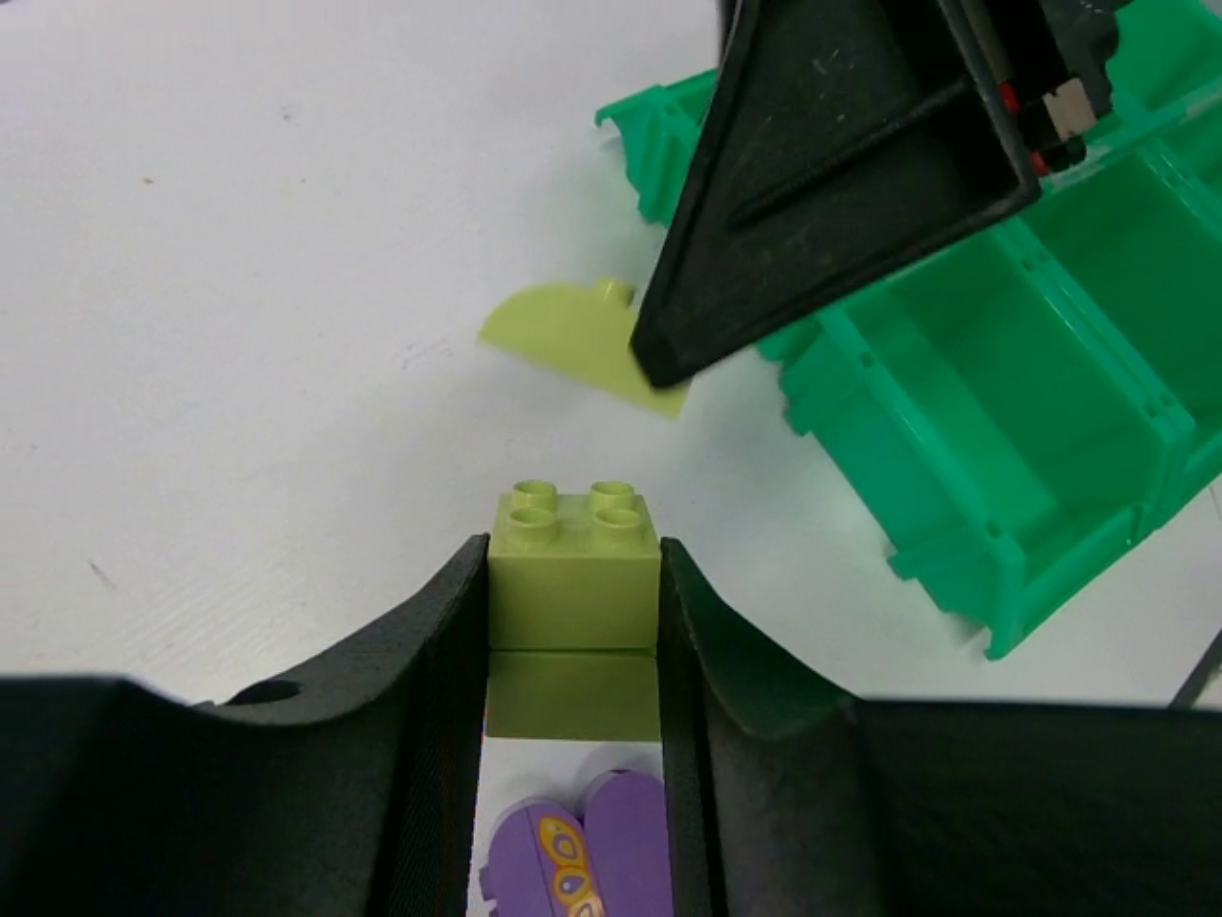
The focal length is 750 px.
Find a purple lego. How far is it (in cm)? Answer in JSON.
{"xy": [625, 803], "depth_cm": 29.1}
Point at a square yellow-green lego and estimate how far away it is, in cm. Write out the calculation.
Location: (575, 558)
Endpoints: (489, 566), (659, 566)
Apparent size = 659 - 489 = 170 px
Actual size ≈ 3.0 cm
Distance from the camera = focal length · actual size / apparent size = 750 · 3.0 / 170 = 13.2 cm
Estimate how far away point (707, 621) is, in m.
0.10
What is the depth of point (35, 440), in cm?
33.2
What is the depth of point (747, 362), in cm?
40.7
